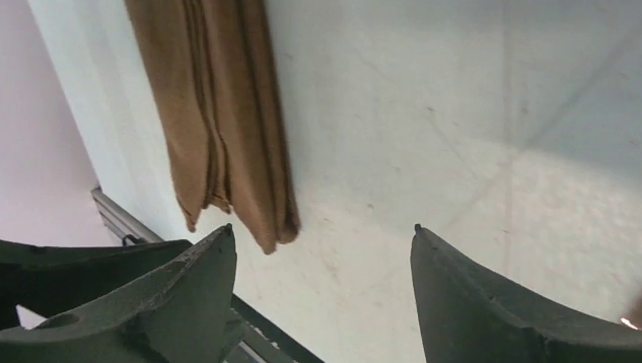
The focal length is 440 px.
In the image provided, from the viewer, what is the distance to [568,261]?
15.8 centimetres

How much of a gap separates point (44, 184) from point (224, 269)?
745mm

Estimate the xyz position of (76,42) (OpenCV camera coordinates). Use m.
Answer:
(-0.277, -0.158, 0.498)

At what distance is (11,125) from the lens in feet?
2.24

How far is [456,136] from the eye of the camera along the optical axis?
17.4 centimetres

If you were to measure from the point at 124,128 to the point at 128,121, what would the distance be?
0.03m

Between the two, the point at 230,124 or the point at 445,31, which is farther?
the point at 230,124

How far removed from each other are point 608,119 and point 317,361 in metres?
0.30

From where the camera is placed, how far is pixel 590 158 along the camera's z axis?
0.14 m

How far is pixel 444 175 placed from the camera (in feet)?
0.61

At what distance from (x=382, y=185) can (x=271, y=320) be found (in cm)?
23.3

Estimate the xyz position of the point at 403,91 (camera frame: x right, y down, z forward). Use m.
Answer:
(0.035, -0.038, 0.185)

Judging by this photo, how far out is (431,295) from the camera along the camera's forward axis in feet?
0.40

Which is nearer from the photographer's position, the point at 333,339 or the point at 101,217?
the point at 333,339

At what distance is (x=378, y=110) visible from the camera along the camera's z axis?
199mm

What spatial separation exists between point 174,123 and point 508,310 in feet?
1.01

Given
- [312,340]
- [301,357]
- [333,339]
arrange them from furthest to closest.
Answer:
[301,357] → [312,340] → [333,339]

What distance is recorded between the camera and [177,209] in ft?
1.53

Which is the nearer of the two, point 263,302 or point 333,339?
point 333,339

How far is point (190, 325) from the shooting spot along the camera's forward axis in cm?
9.9

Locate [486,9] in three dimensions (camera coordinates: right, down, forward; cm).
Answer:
(5.5, -5.8, 14.5)

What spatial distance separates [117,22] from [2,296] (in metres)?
0.27

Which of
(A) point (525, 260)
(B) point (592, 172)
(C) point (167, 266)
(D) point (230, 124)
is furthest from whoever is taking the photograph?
(D) point (230, 124)
